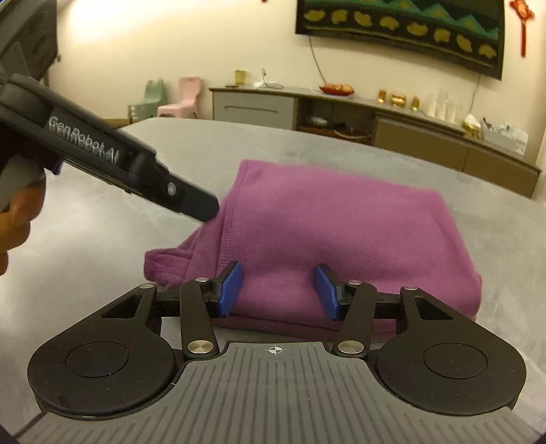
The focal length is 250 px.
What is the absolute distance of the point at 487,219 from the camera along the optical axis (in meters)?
0.307

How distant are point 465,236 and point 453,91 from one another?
158.1cm

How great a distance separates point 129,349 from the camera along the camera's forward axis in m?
0.051

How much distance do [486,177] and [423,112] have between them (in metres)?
0.569

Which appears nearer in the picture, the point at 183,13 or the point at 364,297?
the point at 364,297

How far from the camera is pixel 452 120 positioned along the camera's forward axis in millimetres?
1209

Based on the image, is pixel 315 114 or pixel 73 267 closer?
pixel 73 267

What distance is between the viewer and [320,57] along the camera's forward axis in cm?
146.1

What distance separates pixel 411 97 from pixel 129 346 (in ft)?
6.002

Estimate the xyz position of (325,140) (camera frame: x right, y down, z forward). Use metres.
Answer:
(0.104, -0.174, 0.533)

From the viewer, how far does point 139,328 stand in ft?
0.197

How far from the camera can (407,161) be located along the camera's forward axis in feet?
1.540

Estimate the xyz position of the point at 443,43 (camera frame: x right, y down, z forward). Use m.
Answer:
(1.001, -1.069, 1.001)

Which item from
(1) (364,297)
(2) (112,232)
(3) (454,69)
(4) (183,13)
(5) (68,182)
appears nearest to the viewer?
(1) (364,297)

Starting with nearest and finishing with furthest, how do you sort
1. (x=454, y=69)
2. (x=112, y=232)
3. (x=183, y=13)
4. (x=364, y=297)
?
(x=364, y=297), (x=112, y=232), (x=454, y=69), (x=183, y=13)

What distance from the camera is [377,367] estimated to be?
2.00 inches

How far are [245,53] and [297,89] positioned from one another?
565mm

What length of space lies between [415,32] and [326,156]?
4.516 feet

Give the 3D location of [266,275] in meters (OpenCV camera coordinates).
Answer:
(-0.006, 0.031, 0.140)

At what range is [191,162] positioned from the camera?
1.371 feet

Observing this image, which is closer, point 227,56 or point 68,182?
point 68,182

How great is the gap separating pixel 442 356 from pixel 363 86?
5.862 ft

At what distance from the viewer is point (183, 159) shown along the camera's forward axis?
0.431 meters
